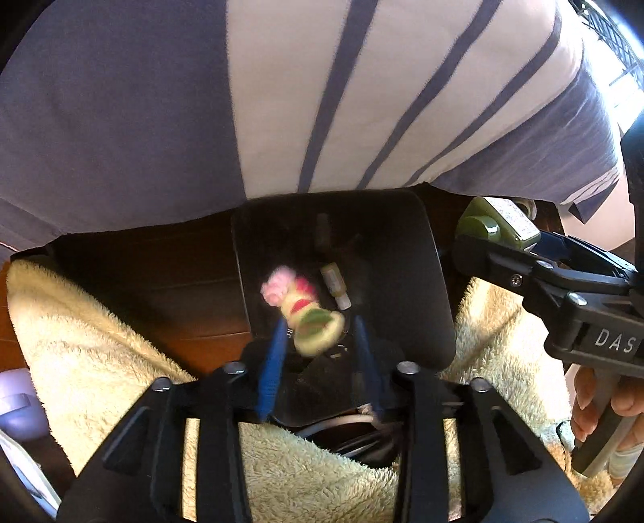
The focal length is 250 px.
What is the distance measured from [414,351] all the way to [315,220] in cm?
15.3

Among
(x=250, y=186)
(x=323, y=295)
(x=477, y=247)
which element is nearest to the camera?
(x=477, y=247)

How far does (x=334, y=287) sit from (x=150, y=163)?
0.160 metres

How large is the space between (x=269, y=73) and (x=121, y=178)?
0.357ft

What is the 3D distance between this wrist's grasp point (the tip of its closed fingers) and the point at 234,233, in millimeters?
107

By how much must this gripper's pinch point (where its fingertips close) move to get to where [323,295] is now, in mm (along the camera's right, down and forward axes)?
(1, -5, 70)

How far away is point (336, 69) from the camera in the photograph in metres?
0.083

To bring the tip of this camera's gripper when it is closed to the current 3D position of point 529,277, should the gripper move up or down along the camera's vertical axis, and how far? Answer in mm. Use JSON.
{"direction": "up", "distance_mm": 28}

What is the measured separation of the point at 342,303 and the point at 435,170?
0.483ft

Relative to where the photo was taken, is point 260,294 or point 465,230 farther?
point 260,294

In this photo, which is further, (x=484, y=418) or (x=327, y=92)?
(x=327, y=92)

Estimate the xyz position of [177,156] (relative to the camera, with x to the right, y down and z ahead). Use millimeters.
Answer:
(-80, -57, 112)

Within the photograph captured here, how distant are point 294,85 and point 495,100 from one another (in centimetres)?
12.1

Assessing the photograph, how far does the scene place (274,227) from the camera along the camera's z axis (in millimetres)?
197

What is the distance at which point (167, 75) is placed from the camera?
0.199ft

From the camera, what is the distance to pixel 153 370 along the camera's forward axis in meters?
0.164

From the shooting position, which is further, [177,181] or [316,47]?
[177,181]

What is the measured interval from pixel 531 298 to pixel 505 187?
0.243 meters

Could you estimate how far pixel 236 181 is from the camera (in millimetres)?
161

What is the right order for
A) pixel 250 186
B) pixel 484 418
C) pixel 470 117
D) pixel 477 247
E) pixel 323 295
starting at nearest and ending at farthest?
pixel 484 418, pixel 477 247, pixel 470 117, pixel 250 186, pixel 323 295

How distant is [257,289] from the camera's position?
184 millimetres

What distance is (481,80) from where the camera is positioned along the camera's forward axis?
0.087m

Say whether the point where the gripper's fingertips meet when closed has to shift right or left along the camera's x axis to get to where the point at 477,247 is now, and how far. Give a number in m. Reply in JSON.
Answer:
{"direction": "right", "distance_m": 0.070}

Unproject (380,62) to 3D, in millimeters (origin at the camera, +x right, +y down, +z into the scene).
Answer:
(25, -86, 81)

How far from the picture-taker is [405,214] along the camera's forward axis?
234mm

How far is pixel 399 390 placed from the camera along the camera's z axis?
7.1cm

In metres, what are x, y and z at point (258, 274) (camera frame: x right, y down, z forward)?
(-0.049, 0.012, 0.187)
